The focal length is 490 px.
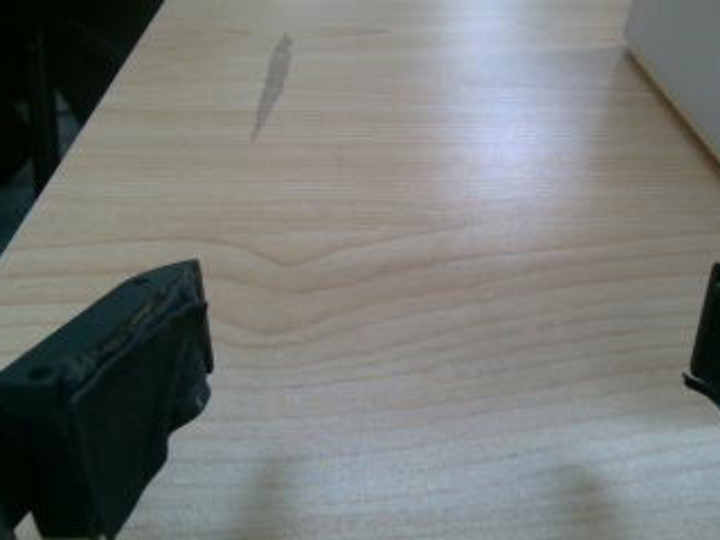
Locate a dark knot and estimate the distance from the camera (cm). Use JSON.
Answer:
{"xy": [273, 84], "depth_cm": 22.5}

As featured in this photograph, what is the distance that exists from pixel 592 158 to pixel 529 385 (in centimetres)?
10.5

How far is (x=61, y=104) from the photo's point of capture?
1.325m

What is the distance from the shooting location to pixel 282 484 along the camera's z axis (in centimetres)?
11.1

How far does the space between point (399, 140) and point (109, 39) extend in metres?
1.168

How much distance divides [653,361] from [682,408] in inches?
0.55

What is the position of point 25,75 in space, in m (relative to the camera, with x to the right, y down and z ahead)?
(-0.729, -0.427, 1.129)

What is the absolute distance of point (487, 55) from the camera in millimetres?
239

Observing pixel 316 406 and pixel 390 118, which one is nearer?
pixel 316 406

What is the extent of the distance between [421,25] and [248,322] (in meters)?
0.201

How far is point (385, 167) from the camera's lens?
0.183 m

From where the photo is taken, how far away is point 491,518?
104 mm

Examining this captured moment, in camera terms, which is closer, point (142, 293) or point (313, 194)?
point (142, 293)

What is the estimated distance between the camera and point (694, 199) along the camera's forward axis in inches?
6.53

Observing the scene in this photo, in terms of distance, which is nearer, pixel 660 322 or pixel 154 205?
pixel 660 322

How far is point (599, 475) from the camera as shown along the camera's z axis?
108 millimetres

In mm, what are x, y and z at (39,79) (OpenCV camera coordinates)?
(-689, -411, 1109)

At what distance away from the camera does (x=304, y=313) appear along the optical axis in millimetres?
141
